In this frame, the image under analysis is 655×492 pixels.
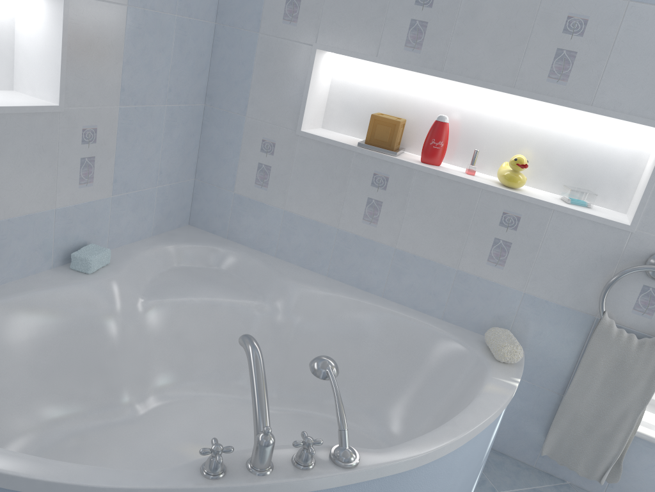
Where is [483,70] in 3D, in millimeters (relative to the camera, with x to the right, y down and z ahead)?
(536, -602, 1953)

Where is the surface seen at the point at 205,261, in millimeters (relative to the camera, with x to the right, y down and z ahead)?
(-524, 65, 2438)

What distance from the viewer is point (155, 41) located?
2050 mm

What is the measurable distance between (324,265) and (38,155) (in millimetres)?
1142

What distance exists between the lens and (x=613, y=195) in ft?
6.73

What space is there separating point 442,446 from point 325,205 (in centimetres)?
112

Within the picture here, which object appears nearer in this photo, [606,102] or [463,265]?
[606,102]

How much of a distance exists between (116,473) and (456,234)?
142 cm

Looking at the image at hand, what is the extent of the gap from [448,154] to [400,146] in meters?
0.20

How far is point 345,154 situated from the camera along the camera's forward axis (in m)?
2.23

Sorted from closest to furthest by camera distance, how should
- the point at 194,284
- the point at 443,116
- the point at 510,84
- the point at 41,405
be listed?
the point at 41,405 < the point at 510,84 < the point at 443,116 < the point at 194,284

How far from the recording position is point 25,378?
1760mm

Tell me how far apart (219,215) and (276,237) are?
29cm

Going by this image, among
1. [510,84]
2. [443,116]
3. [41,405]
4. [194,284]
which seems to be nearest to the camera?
[41,405]

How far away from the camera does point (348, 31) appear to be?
6.92 ft

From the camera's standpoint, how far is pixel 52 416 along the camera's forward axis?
71.6 inches

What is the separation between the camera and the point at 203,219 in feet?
8.47

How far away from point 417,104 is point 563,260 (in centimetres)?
82

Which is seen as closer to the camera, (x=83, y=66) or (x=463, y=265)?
(x=83, y=66)

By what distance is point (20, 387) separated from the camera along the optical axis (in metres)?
1.75

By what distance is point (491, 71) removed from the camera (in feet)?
6.37

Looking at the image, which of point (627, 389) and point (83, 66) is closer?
point (83, 66)

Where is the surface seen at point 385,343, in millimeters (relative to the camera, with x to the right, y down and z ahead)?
(226, 380, 2212)
